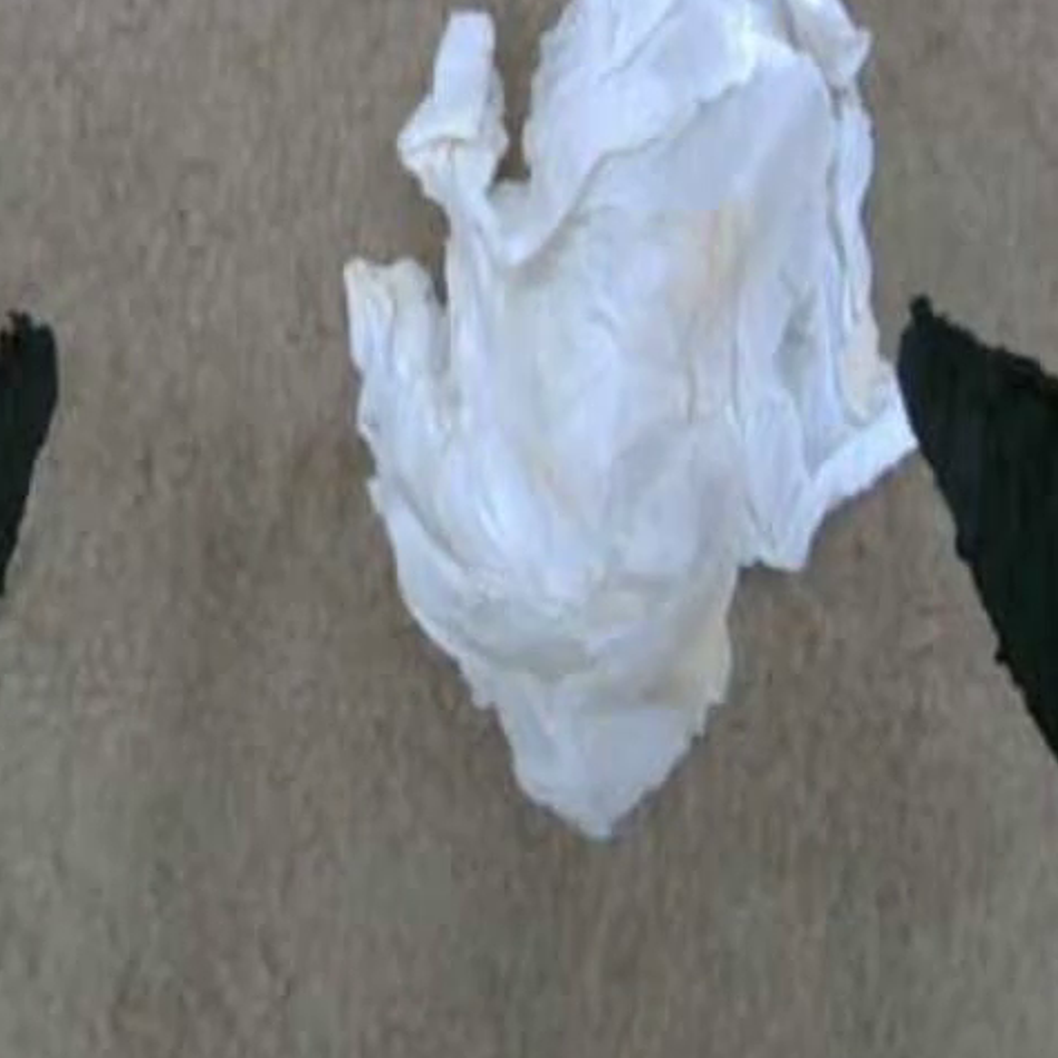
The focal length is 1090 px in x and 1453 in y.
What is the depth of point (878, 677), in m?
0.18
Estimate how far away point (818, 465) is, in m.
0.18
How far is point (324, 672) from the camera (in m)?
0.18
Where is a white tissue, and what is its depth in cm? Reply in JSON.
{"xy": [646, 396], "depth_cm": 15.2}
